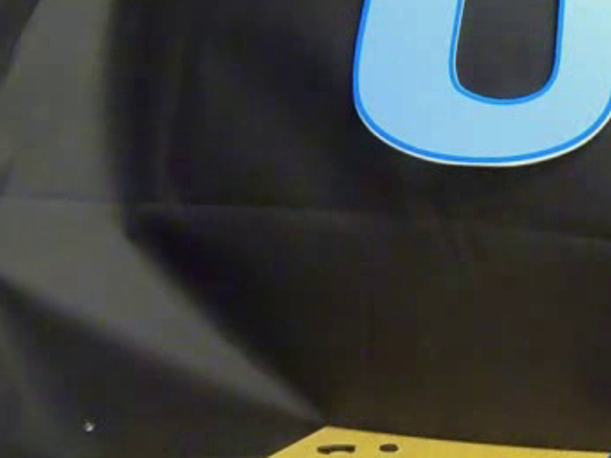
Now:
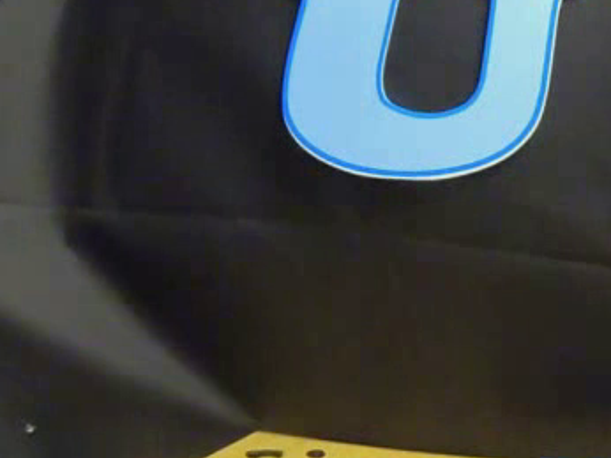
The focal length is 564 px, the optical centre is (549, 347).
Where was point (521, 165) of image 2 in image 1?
[599, 151]
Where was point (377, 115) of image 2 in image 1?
[452, 103]
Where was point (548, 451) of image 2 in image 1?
out of view
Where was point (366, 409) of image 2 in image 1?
[443, 401]
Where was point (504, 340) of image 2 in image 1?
[585, 328]
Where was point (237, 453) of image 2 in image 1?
[308, 448]
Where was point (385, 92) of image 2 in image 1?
[459, 80]
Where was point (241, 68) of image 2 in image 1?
[307, 59]
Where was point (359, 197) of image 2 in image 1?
[433, 186]
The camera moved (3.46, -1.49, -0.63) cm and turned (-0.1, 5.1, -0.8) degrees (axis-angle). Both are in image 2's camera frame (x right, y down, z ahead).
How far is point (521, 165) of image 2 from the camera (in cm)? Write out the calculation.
In image 1: (599, 151)
Lens distortion: too large to triangulate
Depth by eye ≈ 56.0 cm
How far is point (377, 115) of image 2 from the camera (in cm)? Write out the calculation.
In image 1: (452, 103)
Lens distortion: too large to triangulate
Depth by eye ≈ 52.4 cm
